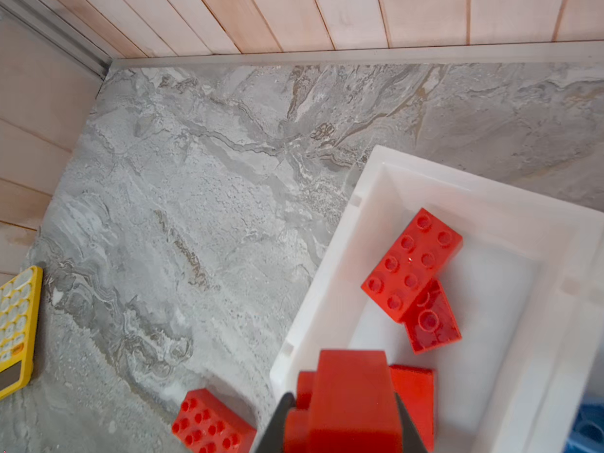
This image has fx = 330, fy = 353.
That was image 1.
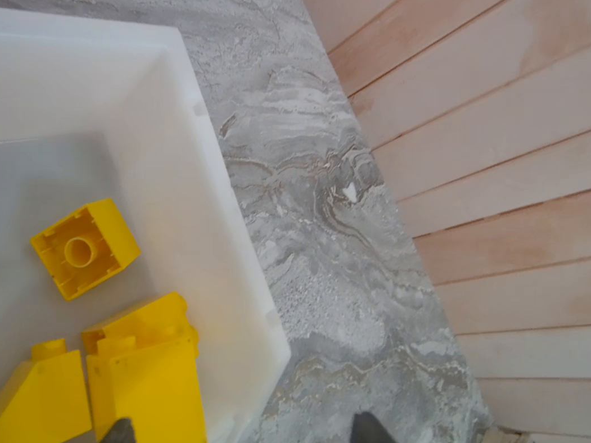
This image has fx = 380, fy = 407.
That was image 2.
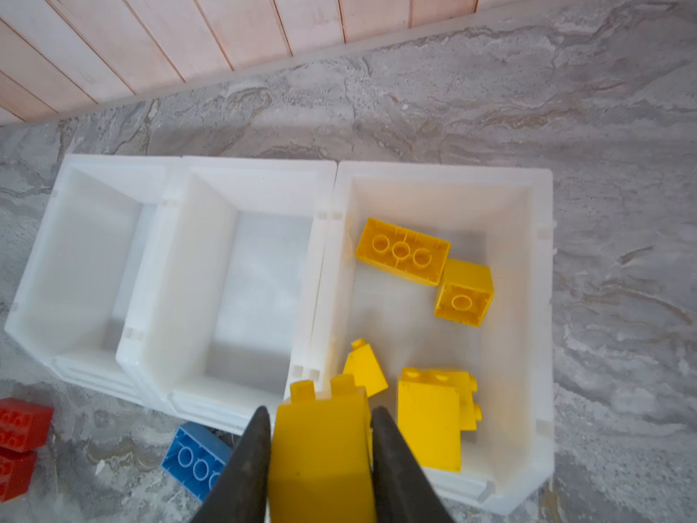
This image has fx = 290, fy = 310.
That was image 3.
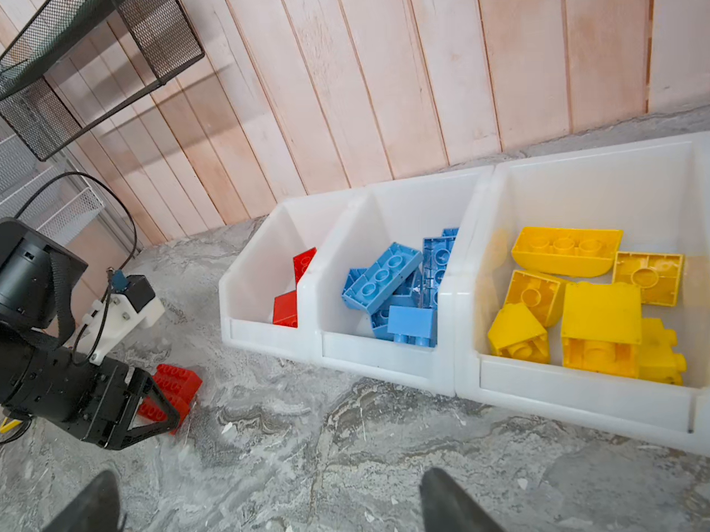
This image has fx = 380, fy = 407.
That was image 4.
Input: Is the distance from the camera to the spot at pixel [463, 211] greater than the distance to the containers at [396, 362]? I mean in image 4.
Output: Yep
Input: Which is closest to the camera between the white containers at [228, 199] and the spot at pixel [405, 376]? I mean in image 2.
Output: The white containers at [228, 199]
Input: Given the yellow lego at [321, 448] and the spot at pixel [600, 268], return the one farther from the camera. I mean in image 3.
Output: The spot at pixel [600, 268]
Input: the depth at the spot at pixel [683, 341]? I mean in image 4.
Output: About 0.276 m
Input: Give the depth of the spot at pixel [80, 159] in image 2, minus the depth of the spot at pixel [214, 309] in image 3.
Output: -0.067 m
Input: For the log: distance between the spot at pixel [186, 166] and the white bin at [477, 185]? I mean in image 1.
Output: About 0.321 m
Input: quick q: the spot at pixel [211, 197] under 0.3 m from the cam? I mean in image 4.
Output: Nope
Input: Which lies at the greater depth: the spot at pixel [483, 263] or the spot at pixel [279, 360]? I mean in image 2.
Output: The spot at pixel [483, 263]
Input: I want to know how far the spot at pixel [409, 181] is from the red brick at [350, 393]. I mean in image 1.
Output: About 0.143 m
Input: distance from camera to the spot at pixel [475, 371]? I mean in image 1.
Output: About 0.202 m
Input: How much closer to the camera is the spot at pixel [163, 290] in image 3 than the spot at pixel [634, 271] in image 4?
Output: 0.112 m
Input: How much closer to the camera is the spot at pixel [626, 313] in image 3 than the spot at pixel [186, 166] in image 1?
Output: 0.168 m
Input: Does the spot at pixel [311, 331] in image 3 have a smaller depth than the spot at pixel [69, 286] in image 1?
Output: Yep
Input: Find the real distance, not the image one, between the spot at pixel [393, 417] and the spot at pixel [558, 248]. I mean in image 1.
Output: About 0.140 m
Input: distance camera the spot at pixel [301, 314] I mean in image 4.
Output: About 0.329 m
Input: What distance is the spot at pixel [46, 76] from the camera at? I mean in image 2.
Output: About 0.131 m
